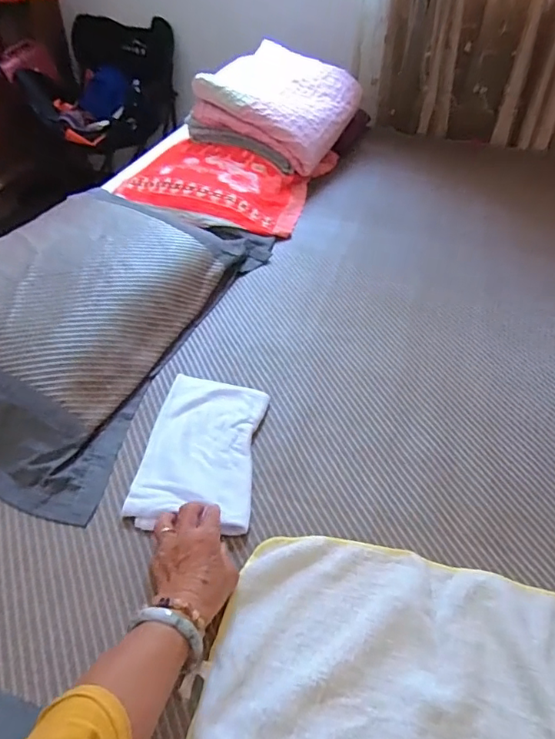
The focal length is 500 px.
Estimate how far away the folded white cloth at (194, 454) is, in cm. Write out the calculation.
Edges: (177, 375), (152, 530)
Actual size ~ 21.9 cm
Size in pixels = sqrt((177 - 152)**2 + (530 - 375)**2) = 157 px
Depth = focal length * actual size / size in pixels = 500 * 21.9 / 157 = 69.7 cm
